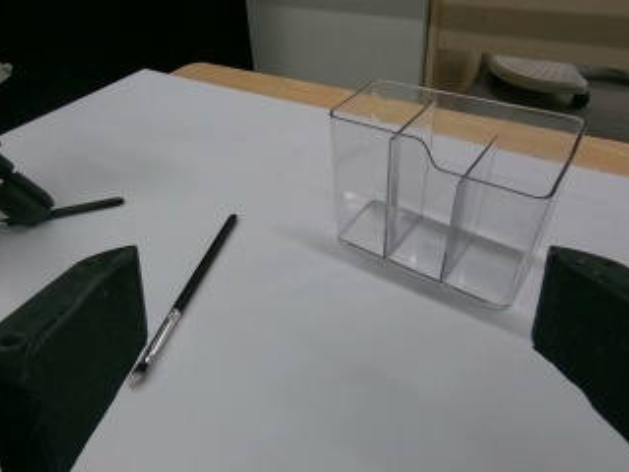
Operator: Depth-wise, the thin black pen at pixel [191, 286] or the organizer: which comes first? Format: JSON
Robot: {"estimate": "organizer"}
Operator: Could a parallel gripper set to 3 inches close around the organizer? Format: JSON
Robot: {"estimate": false}
